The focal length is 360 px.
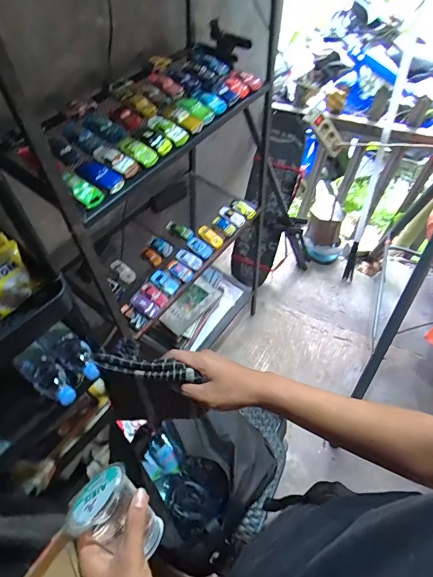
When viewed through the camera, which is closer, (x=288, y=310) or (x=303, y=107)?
(x=303, y=107)

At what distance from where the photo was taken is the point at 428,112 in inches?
59.95

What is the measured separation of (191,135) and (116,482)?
574 mm

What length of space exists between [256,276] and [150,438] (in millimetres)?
1021

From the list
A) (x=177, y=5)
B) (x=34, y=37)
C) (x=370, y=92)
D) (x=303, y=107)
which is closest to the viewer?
(x=34, y=37)

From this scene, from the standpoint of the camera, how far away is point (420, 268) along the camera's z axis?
128.4 centimetres

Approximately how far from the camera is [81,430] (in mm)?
1053

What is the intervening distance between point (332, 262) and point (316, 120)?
3.041 ft

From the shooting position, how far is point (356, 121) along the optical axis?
142.7 cm

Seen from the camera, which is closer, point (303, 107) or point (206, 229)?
point (206, 229)

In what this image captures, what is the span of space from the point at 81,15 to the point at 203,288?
902mm

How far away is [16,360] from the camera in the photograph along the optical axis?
0.840 metres

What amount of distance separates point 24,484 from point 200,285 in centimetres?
78.4

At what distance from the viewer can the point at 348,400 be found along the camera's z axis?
45.3 centimetres

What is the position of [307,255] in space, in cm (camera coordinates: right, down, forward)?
(47.1, -17.3, 185.5)

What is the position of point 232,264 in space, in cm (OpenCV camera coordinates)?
(8.0, -12.1, 176.3)

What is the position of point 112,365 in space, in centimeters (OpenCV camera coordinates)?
(-12.7, 9.4, 46.0)

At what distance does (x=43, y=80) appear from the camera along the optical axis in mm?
681

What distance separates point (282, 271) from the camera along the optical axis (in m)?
1.808

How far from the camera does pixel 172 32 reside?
0.833 meters

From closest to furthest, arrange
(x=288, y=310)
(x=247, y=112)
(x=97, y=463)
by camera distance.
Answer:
(x=247, y=112)
(x=97, y=463)
(x=288, y=310)

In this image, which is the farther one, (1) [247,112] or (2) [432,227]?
(2) [432,227]

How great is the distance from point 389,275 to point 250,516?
145.1 cm
